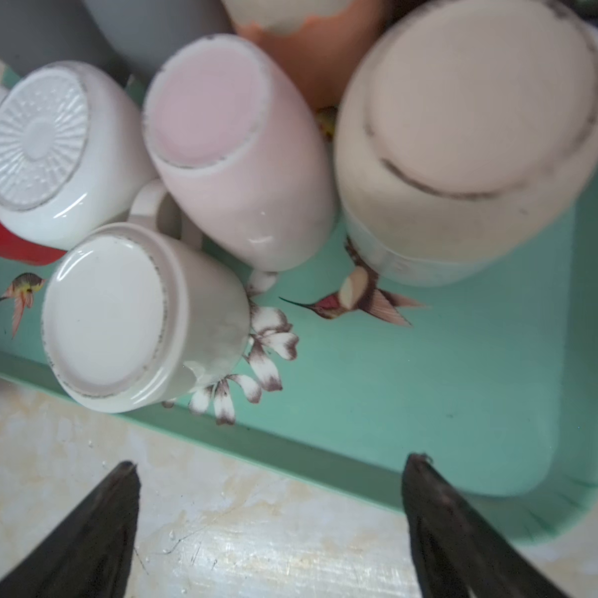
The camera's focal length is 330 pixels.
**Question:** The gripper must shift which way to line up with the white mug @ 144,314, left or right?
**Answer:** left

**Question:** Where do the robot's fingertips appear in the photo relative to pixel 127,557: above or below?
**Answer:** above

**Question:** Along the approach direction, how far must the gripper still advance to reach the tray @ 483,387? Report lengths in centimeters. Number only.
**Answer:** 7.5

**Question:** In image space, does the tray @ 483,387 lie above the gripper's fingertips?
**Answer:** yes

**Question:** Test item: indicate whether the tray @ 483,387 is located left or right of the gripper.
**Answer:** right

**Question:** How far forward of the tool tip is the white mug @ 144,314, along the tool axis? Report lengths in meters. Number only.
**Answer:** 0.062

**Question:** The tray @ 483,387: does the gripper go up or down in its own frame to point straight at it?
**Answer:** down

